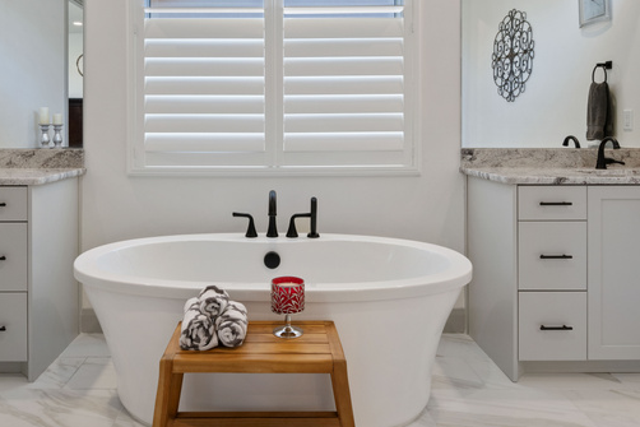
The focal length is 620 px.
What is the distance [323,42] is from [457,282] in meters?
1.43

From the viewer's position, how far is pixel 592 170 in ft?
10.2

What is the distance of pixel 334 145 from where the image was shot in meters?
3.13

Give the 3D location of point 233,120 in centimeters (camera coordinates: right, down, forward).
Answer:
(-44, -48, 309)

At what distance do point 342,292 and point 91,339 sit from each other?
1.63 m

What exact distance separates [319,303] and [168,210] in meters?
1.32

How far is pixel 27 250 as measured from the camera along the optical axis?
258 cm

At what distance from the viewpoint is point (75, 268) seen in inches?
87.8

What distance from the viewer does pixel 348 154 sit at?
3.19 meters

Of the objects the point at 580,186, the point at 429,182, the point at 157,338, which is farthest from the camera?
the point at 429,182

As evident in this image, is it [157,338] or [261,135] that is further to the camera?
[261,135]

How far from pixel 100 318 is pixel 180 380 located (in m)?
0.55

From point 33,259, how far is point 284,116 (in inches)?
53.2

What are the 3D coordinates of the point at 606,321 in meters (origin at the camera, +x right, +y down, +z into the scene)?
(1.20, 0.44, 2.79)

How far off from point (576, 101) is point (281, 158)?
154 centimetres

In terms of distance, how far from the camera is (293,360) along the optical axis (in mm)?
1811

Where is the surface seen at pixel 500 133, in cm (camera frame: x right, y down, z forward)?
(91, -42, 321)

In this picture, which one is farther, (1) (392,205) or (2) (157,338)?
(1) (392,205)

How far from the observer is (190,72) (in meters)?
3.04

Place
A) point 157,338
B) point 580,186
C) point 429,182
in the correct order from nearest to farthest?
point 157,338
point 580,186
point 429,182

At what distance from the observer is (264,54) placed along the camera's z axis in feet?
9.98

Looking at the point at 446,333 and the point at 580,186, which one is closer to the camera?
the point at 580,186

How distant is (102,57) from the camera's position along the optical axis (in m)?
2.98
